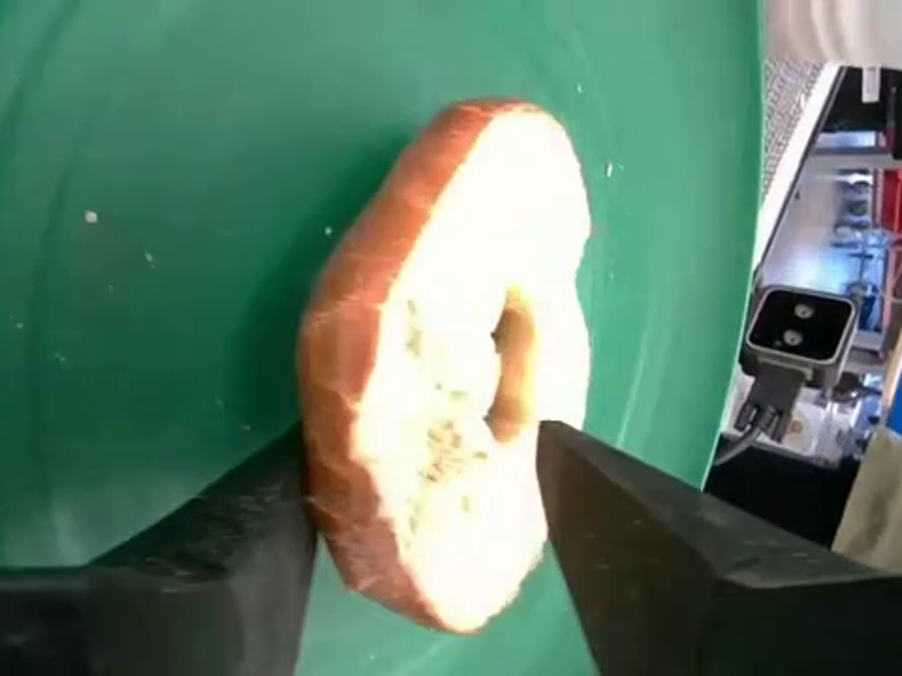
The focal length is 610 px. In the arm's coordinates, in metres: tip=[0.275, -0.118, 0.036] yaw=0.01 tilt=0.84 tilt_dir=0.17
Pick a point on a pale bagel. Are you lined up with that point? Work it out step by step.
Pale bagel: pixel (455, 357)
Spot straight below the gripper: (432, 450)
Error right in the picture ~ 0.000 m
Error up in the picture ~ 0.018 m
Picture right, in the arm's axes = (cos(yaw), sin(yaw)) = (cos(0.01), sin(0.01)) = (1.000, 0.010)
Picture up, in the arm's axes = (-sin(yaw), cos(yaw)) = (-0.010, 1.000)
Move = error right * picture right + error up * picture up = 0.000 * (1.000, 0.010) + 0.018 * (-0.010, 1.000) = (0.000, 0.018) m
New position = tip + move = (0.275, -0.118) + (0.000, 0.018) = (0.275, -0.100) m
Length of the move = sqrt(0.000**2 + 0.018**2) = 0.018 m
Lined up (within 0.02 m)? 0.018 < 0.02, so yes
